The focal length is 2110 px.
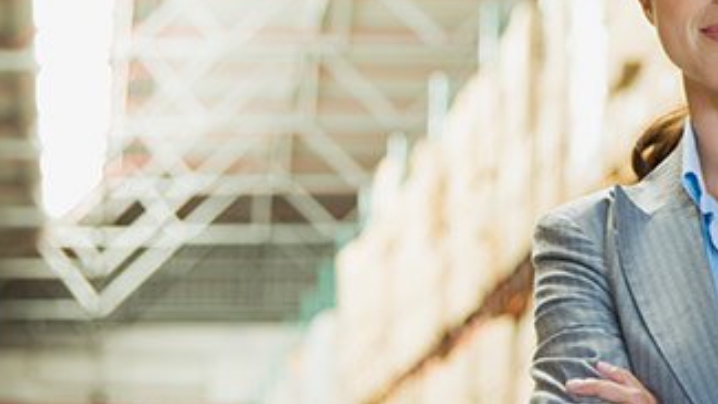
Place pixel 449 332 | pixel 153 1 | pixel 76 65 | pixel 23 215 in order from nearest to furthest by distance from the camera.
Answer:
pixel 449 332
pixel 76 65
pixel 153 1
pixel 23 215

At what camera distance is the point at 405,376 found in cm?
1232

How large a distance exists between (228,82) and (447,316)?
839 cm

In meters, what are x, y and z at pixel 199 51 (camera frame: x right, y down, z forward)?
(-1.24, -1.17, 16.47)

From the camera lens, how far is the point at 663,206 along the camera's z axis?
7.14ft

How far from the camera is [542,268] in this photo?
7.43 feet

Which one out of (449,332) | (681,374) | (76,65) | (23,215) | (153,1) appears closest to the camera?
(681,374)

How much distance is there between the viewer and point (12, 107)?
1955cm

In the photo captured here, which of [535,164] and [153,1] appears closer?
[535,164]

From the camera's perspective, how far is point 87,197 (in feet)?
68.8

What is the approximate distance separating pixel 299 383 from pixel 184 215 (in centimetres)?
542

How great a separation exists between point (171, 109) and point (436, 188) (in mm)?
8479

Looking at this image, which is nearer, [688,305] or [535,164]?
[688,305]

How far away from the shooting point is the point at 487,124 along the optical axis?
982 cm

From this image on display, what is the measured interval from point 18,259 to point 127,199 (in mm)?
3267

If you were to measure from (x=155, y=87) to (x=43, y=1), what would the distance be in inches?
238

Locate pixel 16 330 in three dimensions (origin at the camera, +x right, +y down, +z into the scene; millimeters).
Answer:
(-4274, 1601, 26540)

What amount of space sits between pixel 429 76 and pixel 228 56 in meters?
1.92

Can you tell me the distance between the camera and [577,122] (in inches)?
304

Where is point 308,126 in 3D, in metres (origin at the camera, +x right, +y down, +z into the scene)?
(-0.45, -0.66, 18.64)

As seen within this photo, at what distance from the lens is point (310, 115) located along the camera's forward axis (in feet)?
61.2

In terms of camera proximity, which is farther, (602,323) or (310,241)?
(310,241)

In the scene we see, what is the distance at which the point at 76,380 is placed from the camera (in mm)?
25927
